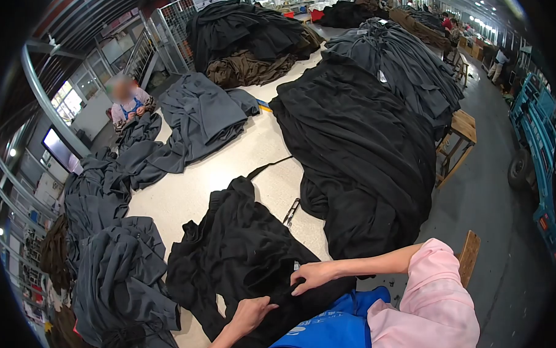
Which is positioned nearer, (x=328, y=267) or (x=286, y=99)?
(x=328, y=267)

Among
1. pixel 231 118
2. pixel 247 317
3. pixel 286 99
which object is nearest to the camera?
pixel 247 317

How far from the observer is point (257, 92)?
107.3 cm

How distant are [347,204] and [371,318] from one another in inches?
12.96

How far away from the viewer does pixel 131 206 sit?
786mm

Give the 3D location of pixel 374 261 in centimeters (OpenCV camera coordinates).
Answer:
(17.7, 15.9, 28.6)

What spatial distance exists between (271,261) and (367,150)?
16.39 inches

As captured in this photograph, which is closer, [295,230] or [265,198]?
[295,230]

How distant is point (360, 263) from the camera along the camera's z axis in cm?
29.6

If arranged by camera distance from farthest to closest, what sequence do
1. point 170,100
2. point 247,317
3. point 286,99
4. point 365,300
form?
point 170,100, point 286,99, point 365,300, point 247,317

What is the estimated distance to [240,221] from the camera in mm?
564

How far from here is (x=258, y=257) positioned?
0.458 m

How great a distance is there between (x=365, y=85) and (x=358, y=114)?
0.177 metres

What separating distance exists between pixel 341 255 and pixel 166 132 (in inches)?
44.86

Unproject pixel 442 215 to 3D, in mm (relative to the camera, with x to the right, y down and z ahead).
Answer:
(1315, 319, 1055)

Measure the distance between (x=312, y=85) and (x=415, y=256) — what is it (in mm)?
643

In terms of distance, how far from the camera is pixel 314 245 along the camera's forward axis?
53.0 cm

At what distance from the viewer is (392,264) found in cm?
26.8

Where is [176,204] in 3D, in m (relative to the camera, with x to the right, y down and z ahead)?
(-0.443, 0.131, 0.736)

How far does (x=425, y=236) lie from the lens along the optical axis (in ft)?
3.394

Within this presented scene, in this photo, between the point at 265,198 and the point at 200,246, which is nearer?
the point at 200,246

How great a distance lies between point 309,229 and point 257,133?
51.2 cm

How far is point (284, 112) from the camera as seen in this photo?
706mm
